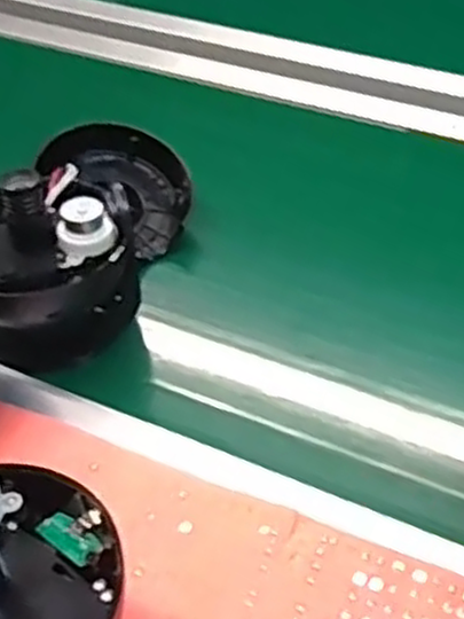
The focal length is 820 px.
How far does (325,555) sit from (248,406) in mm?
124

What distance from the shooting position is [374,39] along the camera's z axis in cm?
149.4

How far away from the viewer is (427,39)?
147.1cm

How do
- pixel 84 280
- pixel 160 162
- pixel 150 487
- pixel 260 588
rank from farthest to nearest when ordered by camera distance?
1. pixel 160 162
2. pixel 84 280
3. pixel 150 487
4. pixel 260 588

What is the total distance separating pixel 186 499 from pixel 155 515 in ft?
0.06

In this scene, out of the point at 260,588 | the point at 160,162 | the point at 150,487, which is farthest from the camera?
the point at 160,162

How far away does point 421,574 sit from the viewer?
39.7 centimetres

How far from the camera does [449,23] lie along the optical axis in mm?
1453

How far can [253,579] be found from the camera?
401mm

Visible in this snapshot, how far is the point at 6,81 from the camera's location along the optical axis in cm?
146.4

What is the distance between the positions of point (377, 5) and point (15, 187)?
1134 millimetres

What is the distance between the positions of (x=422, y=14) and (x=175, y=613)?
1.30m

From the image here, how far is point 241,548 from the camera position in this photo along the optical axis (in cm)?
41.4

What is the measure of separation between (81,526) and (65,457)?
10.4 cm

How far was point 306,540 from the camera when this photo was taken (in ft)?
1.36

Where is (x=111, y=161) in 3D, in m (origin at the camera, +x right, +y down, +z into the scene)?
(-0.089, -0.111, 0.626)

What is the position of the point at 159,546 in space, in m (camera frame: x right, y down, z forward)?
(-0.036, 0.120, 0.419)

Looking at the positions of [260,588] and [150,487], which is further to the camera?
[150,487]

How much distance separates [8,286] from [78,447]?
10.5 cm

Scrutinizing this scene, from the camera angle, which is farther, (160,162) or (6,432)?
(160,162)

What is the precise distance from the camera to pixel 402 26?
57.78 inches

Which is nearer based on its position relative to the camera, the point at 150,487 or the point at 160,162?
the point at 150,487

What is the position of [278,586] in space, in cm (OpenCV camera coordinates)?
(2.3, 13.5, 39.8)
